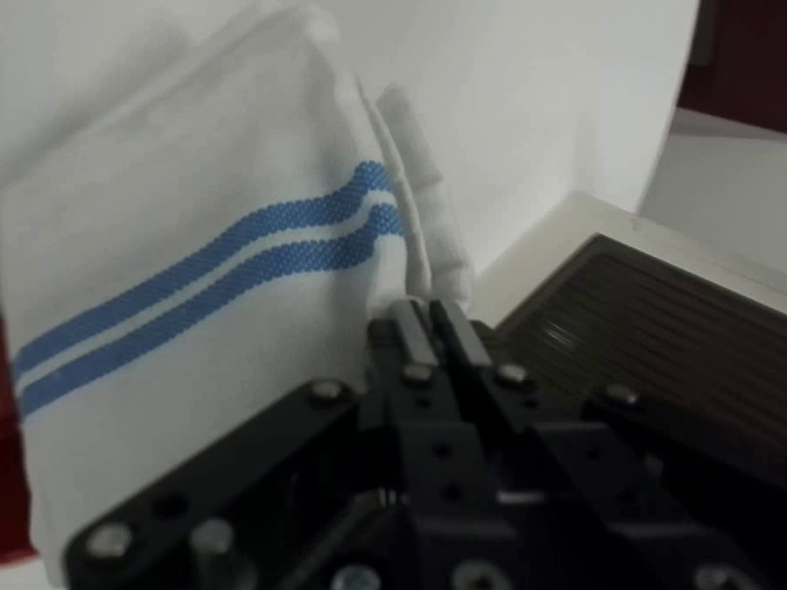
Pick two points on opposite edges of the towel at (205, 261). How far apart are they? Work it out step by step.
Real size ~ 13.8 cm
Edges: (15, 392), (414, 118)
Size in the image = sqrt((414 - 15)**2 + (392 - 118)**2) = 484 px
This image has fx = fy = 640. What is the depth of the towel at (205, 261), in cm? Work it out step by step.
Distance = focal length * real size / size in the image = 640 * 13.8 / 484 = 18.2 cm
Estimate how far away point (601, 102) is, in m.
0.521
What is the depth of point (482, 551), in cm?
7.6
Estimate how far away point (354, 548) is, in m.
0.090
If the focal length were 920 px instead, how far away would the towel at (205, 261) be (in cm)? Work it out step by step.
Distance = focal length * real size / size in the image = 920 * 13.8 / 484 = 26.2 cm
